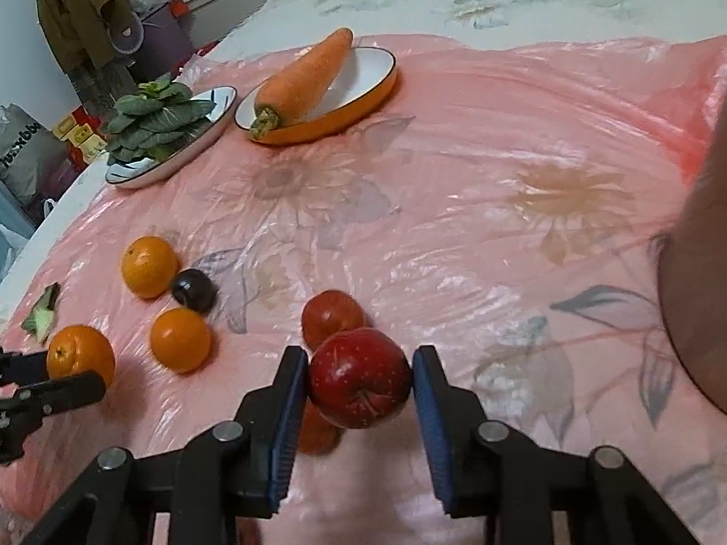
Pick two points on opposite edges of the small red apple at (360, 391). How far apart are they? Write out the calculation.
Actual span ≈ 3.1 cm
Opposite edges: (360, 326), (360, 429)
Span in the image = 429 - 326 = 103 px
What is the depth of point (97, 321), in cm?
25.0
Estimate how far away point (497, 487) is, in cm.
6.0
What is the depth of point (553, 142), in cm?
22.8
